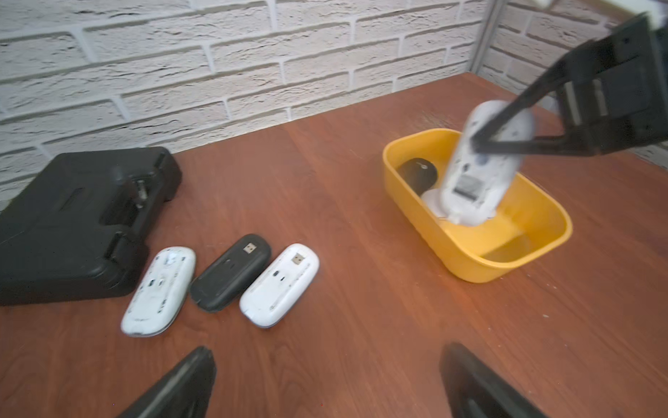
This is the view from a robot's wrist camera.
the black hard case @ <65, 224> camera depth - 30.6 cm
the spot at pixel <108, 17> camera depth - 39.0 cm
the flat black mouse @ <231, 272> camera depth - 30.4 cm
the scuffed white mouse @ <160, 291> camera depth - 29.1 cm
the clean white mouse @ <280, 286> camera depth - 29.4 cm
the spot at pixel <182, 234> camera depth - 37.4 cm
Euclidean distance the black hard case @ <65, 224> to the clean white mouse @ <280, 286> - 29.0 cm
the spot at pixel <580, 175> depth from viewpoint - 44.9 cm
